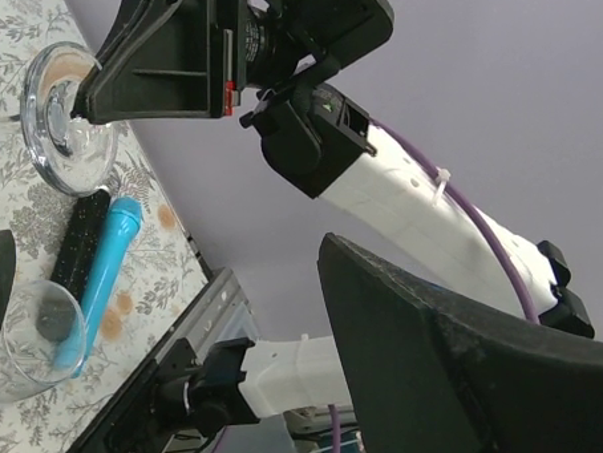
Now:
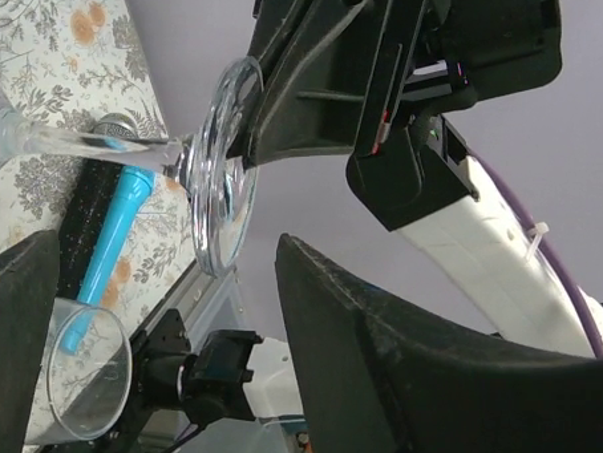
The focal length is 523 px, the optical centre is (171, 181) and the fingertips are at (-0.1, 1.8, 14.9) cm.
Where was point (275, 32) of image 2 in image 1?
[118, 34]
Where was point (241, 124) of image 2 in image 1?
[79, 91]
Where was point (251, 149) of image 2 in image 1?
[89, 107]
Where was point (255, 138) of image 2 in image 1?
[91, 99]
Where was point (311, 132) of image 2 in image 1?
[171, 105]
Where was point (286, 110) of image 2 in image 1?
[122, 82]
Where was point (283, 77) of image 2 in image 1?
[115, 59]
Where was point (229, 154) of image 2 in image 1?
[72, 114]
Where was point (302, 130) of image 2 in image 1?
[152, 101]
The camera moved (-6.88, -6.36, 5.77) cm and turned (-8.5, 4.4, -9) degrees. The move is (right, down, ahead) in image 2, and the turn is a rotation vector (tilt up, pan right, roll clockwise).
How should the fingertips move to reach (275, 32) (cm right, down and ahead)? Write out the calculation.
Match in image 1: (118, 34)
Lens distortion: small
Corrected for the turn = (118, 34) rotated by (8.5, -4.4, 9) degrees = (105, -66)
Disparity in x = 105 − 275 = -170 px
Pixels from centre = 105 − 171 = -66 px
Depth = (focal length × move right − pixels from centre × move ahead) ÷ disparity = (523 × (-6.88) − (-66) × 5.77) ÷ (-170) = (-3598.24 − (-380.82)) ÷ (-170) = -3217.42 ÷ (-170) = 18.9 cm
Right of the camera = (x − centre x) × depth ÷ focal length = (275 − 171) × 18.9 ÷ 523 = 3.8 cm
Down from the camera = (y − centre y) × depth ÷ focal length = (32 − 181) × 18.9 ÷ 523 = -5.4 cm
Offset = (right, down, depth) − fingertips = (3.8, -5.4, 18.9) − (-0.1, 1.8, 14.9) = (3.9, -7.2, 4.0) cm
Would closing now pinch that exact spot? no
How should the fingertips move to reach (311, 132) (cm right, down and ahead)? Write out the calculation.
Match in image 1: (171, 105)
Lens distortion: small
Corrected for the turn = (171, 105) rotated by (8.5, -4.4, 9) degrees = (149, 21)
Disparity in x = 149 − 311 = -162 px
Pixels from centre = 149 − 171 = -22 px
Depth = (focal length × move right − pixels from centre × move ahead) ÷ disparity = (523 × (-6.88) − (-22) × 5.77) ÷ (-162) = (-3598.24 − (-126.94)) ÷ (-162) = -3471.3 ÷ (-162) = 21.4 cm
Right of the camera = (x − centre x) × depth ÷ focal length = (311 − 171) × 21.4 ÷ 523 = 5.7 cm
Down from the camera = (y − centre y) × depth ÷ focal length = (132 − 181) × 21.4 ÷ 523 = -2.0 cm
Offset = (right, down, depth) − fingertips = (5.7, -2.0, 21.4) − (-0.1, 1.8, 14.9) = (5.8, -3.8, 6.5) cm
Would closing now pinch that exact spot? no
